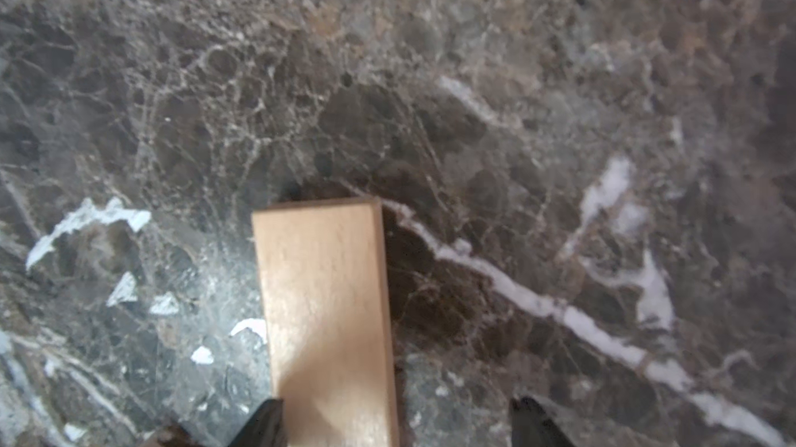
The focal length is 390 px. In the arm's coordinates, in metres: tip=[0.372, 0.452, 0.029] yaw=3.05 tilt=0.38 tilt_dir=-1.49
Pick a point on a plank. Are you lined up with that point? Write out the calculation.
Plank: at (318, 242)
Spot straight below the gripper: (399, 422)
Error right in the picture ~ -0.018 m
Error up in the picture ~ 0.042 m
Picture right, in the arm's axes = (cos(yaw), sin(yaw)) = (cos(3.05), sin(3.05)) = (-0.996, 0.091)
Picture up, in the arm's axes = (-sin(yaw), cos(yaw)) = (-0.091, -0.996)
Move = error right * picture right + error up * picture up = -0.018 * (-0.996, 0.091) + 0.042 * (-0.091, -0.996) = (0.014, -0.043) m
Target = tip + move = (0.372, 0.452) + (0.014, -0.043) = (0.386, 0.409) m
Distance to move = sqrt(0.014**2 + (-0.043)**2) = 0.045 m
Lined up (within 0.02 m)? 0.045 >= 0.02, so no
